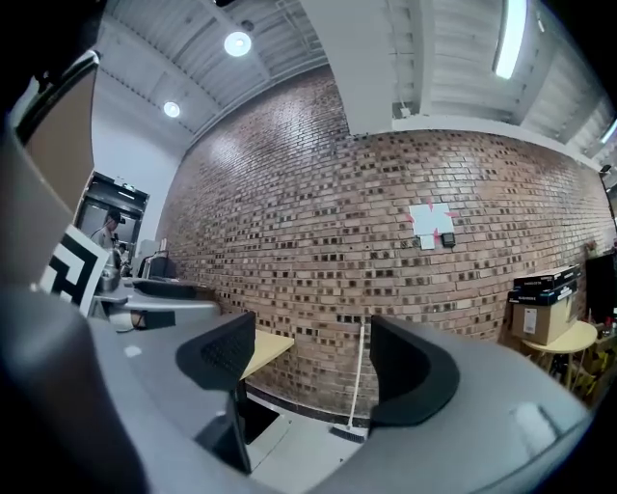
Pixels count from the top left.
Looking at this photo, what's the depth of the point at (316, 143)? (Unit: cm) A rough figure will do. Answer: 134 centimeters.
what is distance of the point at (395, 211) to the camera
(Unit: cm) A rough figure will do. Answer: 92 centimeters.
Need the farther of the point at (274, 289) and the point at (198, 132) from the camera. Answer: The point at (198, 132).
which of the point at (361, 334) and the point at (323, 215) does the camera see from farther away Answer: The point at (323, 215).
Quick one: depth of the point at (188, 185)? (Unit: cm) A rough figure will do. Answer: 265 centimeters.
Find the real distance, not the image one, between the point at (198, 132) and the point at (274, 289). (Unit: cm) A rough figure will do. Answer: 615 centimeters.
